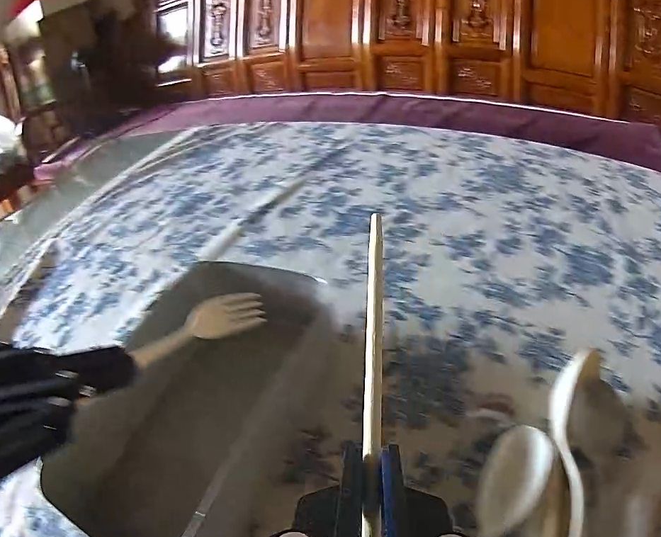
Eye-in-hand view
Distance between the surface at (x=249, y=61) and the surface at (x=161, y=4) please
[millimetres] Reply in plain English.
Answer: A straight line from the surface at (x=249, y=61) to the surface at (x=161, y=4) would be 573mm long.
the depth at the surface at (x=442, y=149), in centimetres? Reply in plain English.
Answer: From the lens, the surface at (x=442, y=149) is about 56.0cm away.
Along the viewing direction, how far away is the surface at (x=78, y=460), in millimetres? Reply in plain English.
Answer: Relative to the camera, the surface at (x=78, y=460) sits at a depth of 221mm.
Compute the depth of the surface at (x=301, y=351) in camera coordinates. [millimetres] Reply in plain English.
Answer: From where the picture was taken, the surface at (x=301, y=351) is about 238mm away.
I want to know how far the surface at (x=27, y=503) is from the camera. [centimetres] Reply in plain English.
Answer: Measured from the camera, the surface at (x=27, y=503) is 23.1cm away.
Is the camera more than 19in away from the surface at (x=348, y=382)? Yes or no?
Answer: no
